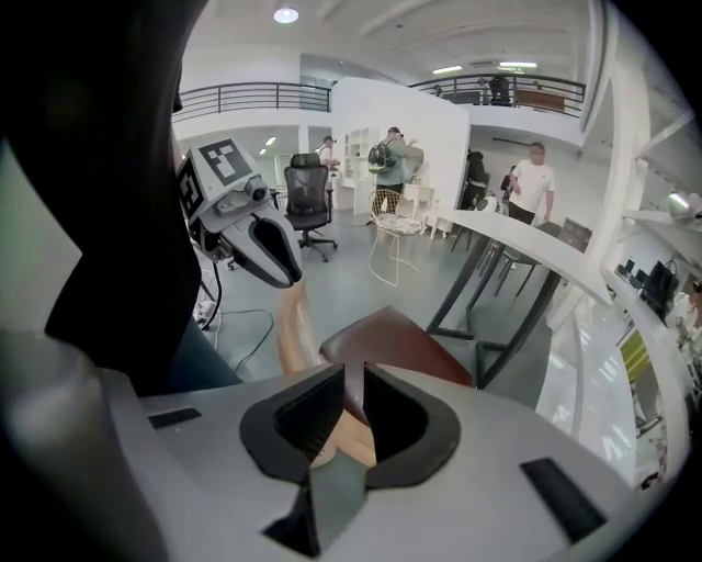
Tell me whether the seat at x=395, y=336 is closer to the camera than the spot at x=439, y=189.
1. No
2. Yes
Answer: 2
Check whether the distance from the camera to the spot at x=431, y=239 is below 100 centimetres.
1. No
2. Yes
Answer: 1
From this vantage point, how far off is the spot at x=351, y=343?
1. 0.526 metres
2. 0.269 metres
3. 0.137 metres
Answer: 1
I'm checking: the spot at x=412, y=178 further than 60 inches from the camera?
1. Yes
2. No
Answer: 1
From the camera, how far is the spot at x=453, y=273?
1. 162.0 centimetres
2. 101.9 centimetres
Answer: 1
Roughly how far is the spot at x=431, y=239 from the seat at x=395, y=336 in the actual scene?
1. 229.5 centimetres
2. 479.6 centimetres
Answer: 1
